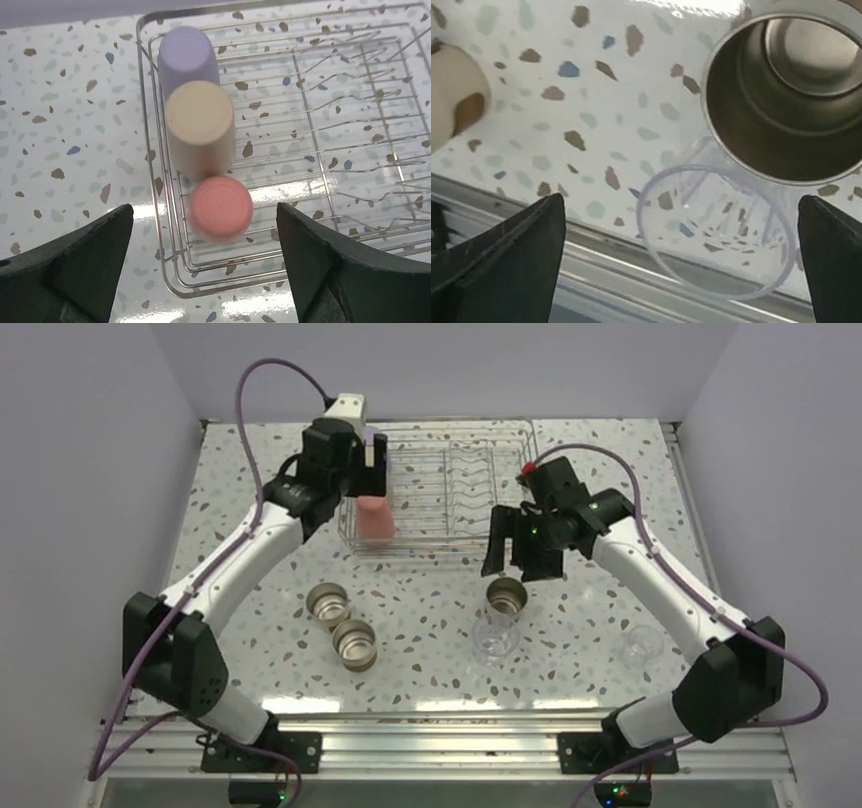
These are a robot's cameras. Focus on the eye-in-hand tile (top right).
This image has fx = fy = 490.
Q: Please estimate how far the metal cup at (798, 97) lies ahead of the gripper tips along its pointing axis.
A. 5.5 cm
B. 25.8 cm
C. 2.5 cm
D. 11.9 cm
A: D
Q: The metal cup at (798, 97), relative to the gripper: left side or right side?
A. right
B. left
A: A
